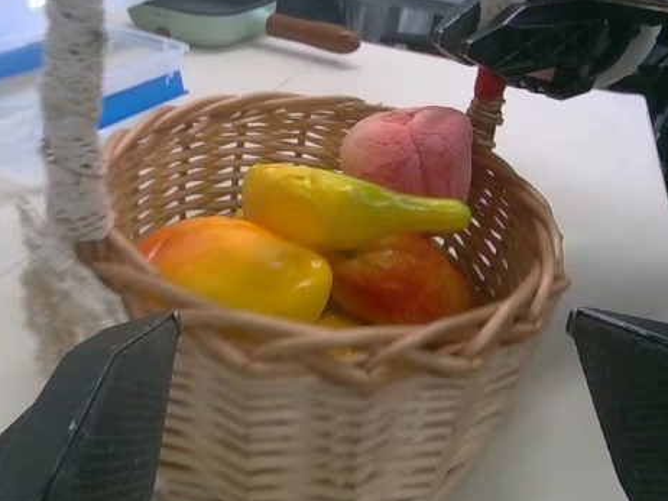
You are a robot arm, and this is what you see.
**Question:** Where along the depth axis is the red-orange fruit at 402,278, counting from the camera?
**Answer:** 24.1 cm.

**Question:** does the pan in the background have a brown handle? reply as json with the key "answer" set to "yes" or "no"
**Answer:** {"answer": "yes"}

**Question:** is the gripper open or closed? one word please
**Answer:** open

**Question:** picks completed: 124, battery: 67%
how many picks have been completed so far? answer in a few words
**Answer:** 124 picks

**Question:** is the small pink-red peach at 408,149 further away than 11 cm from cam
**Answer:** yes

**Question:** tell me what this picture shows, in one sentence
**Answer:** a wicker basket of colorful fruit sits on a white table between dark gripper fingers, with a green pan and a clear container with blue edges in the background.

